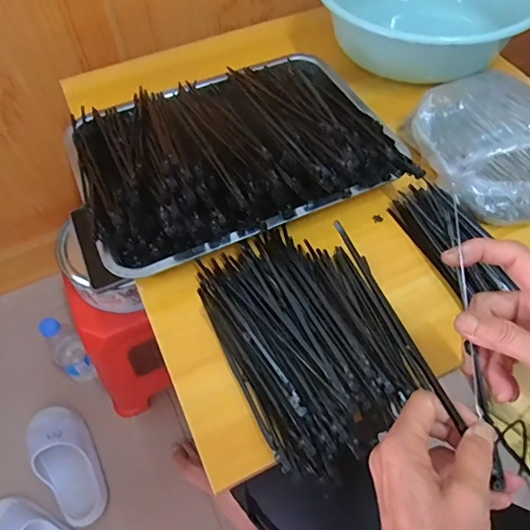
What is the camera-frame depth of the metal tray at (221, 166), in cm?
50.4
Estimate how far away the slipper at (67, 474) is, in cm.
83.9
